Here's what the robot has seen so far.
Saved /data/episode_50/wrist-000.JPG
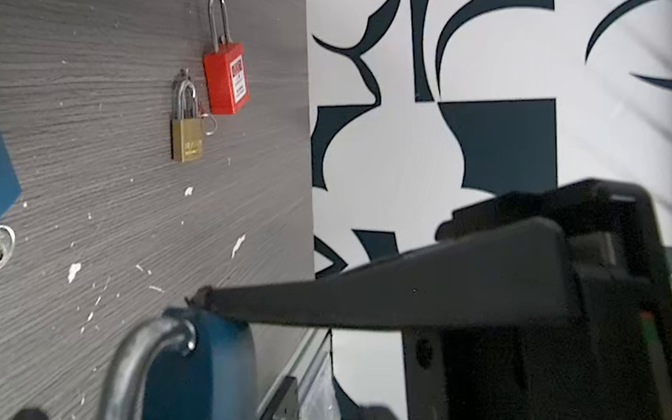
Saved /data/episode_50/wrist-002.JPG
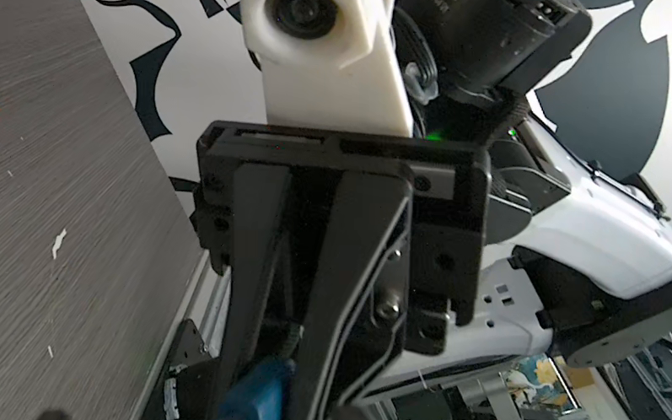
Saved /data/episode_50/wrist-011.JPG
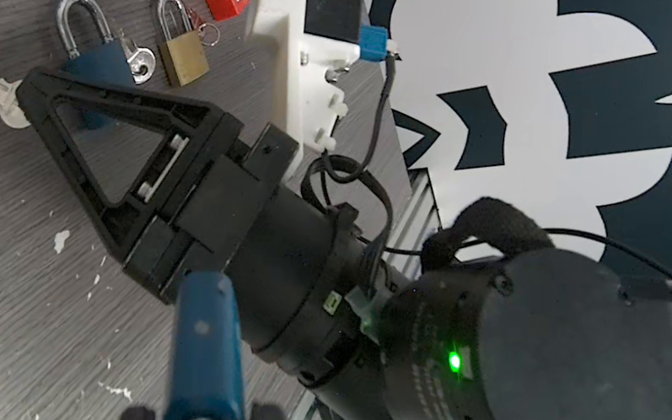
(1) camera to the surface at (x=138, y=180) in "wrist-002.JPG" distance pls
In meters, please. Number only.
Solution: 0.659
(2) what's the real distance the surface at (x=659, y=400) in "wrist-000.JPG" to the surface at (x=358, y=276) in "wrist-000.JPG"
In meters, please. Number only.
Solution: 0.064
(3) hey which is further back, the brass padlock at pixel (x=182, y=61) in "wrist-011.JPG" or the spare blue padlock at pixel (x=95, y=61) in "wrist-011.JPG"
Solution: brass padlock
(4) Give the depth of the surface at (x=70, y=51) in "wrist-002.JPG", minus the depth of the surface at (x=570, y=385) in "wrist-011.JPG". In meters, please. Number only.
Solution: 0.422
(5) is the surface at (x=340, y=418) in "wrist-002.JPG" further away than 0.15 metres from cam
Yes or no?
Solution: no
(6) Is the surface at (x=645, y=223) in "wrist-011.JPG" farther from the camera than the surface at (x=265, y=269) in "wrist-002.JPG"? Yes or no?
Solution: yes
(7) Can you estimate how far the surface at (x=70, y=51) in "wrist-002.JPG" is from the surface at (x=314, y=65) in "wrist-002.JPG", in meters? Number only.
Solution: 0.535
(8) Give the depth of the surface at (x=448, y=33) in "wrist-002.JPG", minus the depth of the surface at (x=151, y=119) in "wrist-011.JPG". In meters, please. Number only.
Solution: 0.033
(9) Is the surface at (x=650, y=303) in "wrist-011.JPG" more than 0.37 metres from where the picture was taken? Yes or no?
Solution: no
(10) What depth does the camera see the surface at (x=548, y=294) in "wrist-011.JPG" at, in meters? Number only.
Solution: 0.168
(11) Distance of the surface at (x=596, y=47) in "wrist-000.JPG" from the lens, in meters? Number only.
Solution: 0.754
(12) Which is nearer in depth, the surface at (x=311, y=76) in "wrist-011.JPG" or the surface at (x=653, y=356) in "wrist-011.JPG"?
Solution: surface at (x=653, y=356) in "wrist-011.JPG"
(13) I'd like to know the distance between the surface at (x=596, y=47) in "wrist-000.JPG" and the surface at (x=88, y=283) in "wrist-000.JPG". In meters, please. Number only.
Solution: 0.674
